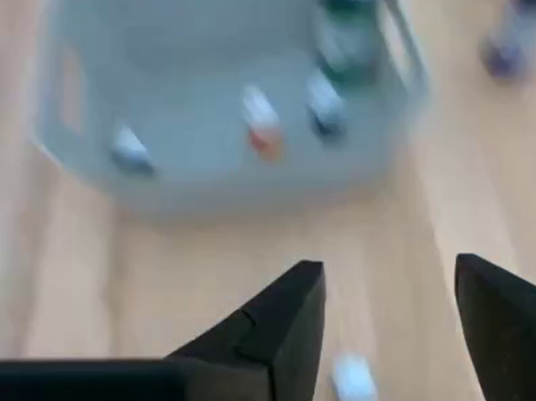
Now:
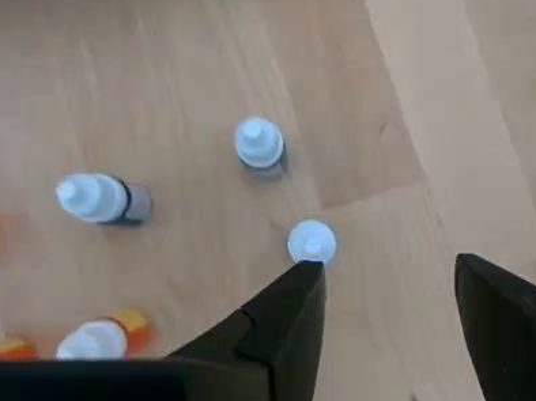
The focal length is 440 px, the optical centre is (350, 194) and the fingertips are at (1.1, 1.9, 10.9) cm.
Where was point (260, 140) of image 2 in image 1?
[352, 379]
